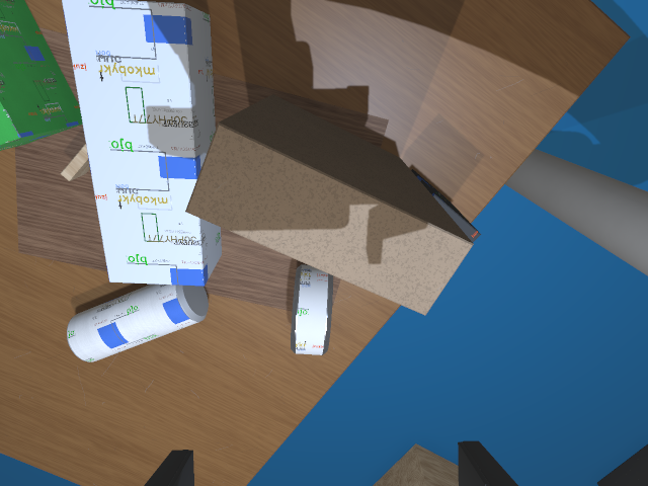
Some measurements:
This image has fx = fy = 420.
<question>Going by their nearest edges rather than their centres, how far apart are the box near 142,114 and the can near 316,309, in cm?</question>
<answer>7.8 cm.</answer>
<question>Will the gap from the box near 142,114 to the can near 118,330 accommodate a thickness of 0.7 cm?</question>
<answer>Yes.</answer>
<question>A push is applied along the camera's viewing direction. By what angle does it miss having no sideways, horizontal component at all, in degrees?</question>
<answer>23°.</answer>
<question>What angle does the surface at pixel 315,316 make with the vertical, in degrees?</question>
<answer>66°.</answer>
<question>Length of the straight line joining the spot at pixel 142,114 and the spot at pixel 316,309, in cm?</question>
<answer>20.7 cm.</answer>
